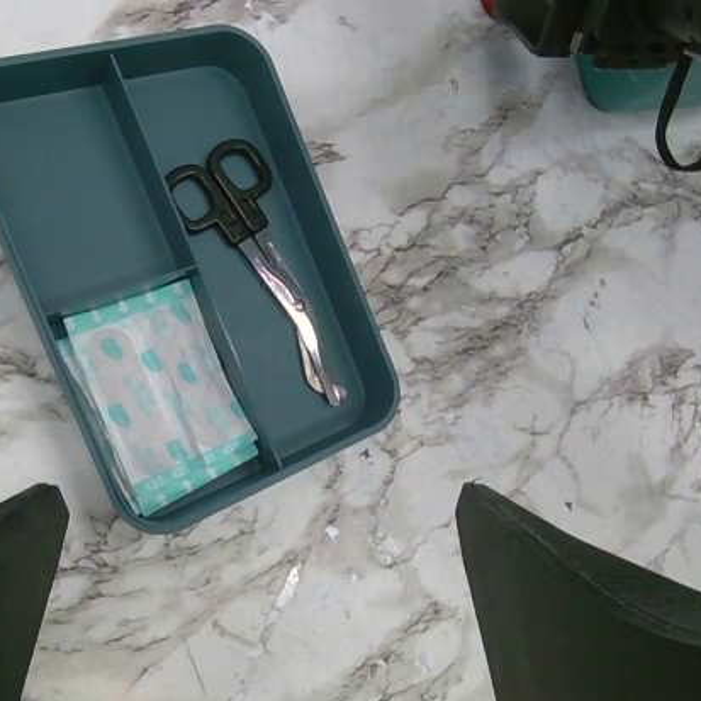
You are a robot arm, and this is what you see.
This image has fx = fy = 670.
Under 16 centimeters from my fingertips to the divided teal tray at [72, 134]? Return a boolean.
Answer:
False
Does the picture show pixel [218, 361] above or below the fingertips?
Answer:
Above
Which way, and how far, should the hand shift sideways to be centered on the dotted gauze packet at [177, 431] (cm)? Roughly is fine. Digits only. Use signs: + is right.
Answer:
-5
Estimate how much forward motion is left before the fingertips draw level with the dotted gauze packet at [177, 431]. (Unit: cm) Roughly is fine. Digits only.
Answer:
12
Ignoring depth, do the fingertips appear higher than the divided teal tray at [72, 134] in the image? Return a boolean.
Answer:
False
